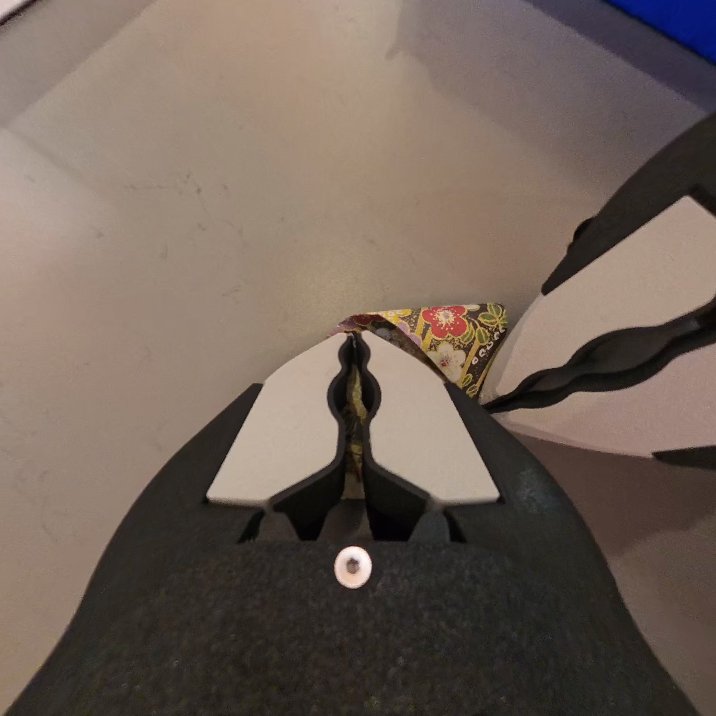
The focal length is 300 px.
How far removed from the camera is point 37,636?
127 mm

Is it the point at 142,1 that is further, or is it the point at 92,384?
the point at 142,1

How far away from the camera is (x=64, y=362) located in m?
0.149

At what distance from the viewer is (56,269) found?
0.158 m

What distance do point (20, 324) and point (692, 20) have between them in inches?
15.80

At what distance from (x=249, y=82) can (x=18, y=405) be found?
21.4cm

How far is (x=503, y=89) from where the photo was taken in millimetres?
176

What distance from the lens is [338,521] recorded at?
135 millimetres

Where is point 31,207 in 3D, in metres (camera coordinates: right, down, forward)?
(-0.178, -0.082, 0.165)

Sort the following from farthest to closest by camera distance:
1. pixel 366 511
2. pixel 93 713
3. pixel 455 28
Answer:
pixel 455 28 > pixel 366 511 > pixel 93 713

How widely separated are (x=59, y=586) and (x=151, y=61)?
28.4 centimetres

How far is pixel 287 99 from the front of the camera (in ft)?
0.579

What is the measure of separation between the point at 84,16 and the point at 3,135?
0.093m

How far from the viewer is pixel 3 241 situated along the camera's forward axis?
0.161 metres

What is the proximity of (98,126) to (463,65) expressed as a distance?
217 mm

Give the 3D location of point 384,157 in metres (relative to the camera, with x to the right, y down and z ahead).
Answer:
(0.015, -0.113, 0.169)

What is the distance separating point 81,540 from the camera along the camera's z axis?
13.4cm

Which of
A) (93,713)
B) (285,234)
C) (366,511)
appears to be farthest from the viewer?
(285,234)

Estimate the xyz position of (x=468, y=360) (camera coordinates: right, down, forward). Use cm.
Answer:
(4.9, 0.1, 13.3)

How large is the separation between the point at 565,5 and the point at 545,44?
0.034 m

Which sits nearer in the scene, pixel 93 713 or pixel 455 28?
pixel 93 713

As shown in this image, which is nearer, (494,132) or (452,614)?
(452,614)

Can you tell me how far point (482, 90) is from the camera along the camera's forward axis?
177 mm
